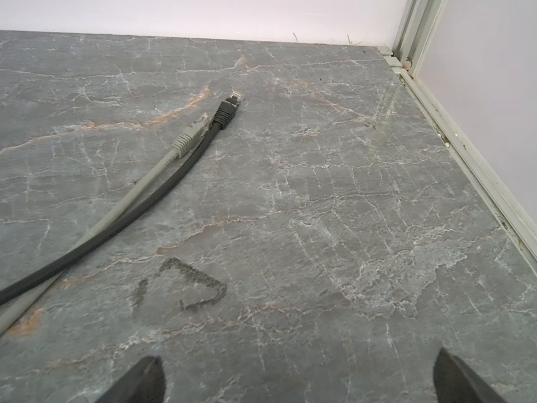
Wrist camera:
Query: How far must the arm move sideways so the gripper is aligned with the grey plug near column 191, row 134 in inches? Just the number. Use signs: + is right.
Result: -3.4
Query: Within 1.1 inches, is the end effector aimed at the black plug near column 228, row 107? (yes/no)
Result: No.
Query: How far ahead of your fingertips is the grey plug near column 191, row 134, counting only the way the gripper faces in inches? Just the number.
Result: 7.6
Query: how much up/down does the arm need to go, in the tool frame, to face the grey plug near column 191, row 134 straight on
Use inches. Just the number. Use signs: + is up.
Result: 0.3
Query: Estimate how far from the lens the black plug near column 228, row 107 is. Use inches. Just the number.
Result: 11.0
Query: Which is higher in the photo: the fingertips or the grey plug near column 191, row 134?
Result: The grey plug near column 191, row 134.
